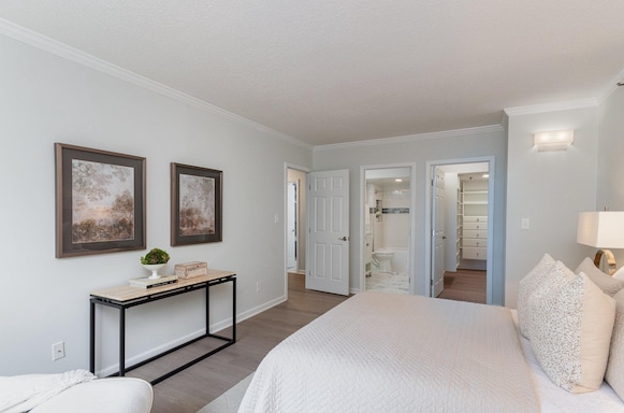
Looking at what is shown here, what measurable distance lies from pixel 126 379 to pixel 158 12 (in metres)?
1.95

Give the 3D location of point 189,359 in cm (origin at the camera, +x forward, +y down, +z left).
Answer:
(282, 140, 111)

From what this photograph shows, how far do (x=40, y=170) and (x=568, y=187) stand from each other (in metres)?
4.64

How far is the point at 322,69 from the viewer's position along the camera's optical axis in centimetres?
252

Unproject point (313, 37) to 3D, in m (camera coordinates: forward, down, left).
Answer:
(2.07, -1.12, -0.01)

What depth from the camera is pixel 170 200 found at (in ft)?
9.85

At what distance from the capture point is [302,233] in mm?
7150

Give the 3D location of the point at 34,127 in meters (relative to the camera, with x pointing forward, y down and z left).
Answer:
(2.12, -0.53, 1.86)

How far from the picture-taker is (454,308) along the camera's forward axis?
2313 millimetres

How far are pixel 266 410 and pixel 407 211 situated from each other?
6.72 m

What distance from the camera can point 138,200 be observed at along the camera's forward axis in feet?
8.82

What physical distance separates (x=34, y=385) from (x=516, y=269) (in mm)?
3987

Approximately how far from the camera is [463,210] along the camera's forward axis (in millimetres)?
7718

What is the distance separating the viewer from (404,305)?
2.35 meters

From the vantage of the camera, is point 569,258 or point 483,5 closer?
point 483,5

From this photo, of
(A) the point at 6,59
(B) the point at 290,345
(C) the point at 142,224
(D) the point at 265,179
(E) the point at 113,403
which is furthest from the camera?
(D) the point at 265,179

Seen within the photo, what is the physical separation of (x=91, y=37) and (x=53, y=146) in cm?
79

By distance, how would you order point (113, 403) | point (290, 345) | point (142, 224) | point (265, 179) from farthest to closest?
point (265, 179)
point (142, 224)
point (290, 345)
point (113, 403)

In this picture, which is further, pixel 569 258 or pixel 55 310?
pixel 569 258

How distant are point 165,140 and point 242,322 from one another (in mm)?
2242

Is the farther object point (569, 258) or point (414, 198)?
point (414, 198)

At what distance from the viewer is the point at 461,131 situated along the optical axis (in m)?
4.28

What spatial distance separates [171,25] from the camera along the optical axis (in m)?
1.95
